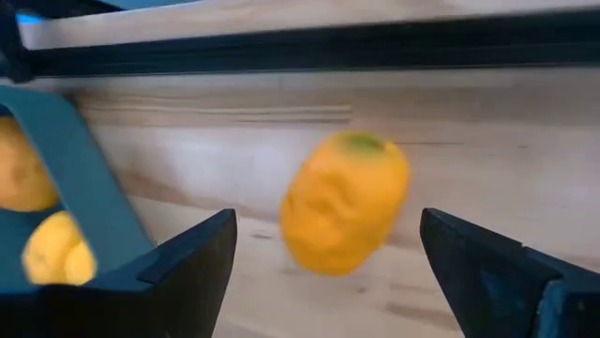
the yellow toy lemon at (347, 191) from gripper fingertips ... 0.02 metres.
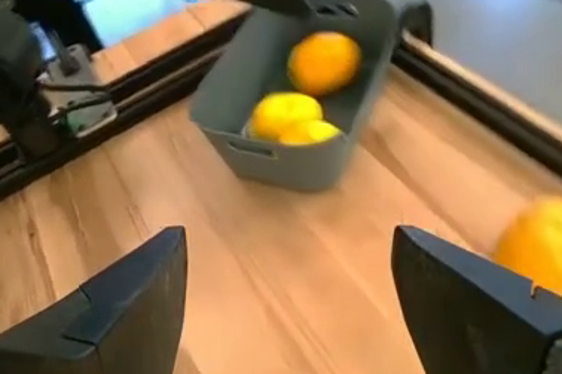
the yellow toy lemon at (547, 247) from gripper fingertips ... 0.26 metres.
